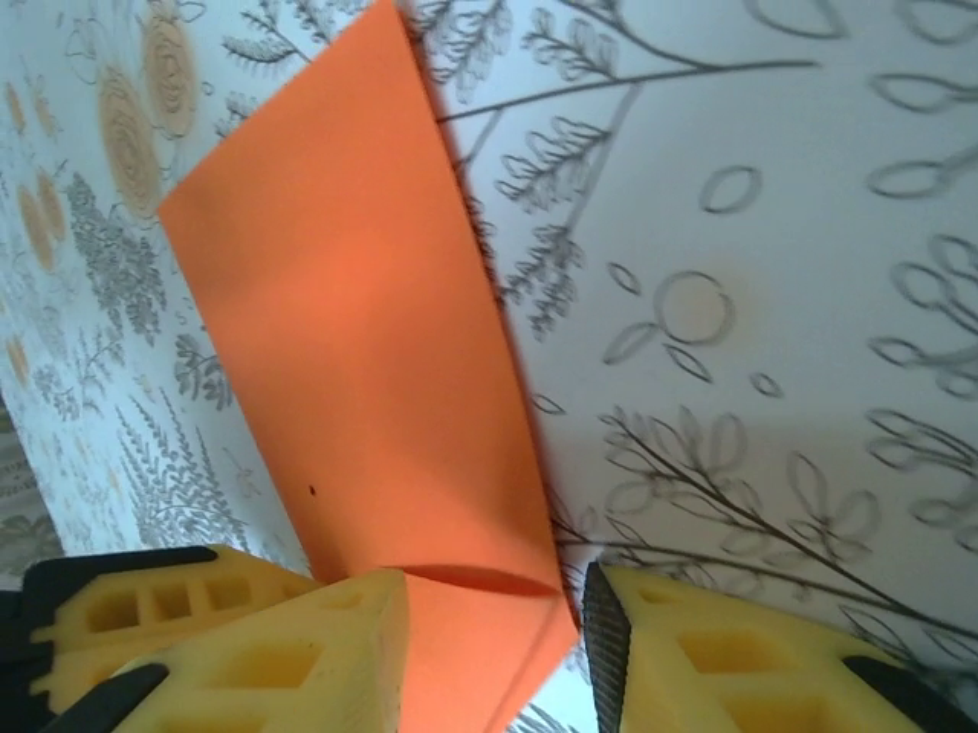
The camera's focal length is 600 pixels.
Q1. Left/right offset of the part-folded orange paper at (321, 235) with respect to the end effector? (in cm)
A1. Best guess: 3.4 cm left.

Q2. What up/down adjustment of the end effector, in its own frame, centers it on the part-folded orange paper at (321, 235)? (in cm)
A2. The gripper should go 4.6 cm up.

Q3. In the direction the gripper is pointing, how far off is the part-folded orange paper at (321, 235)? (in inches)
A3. 1.8 in from the fingertips.

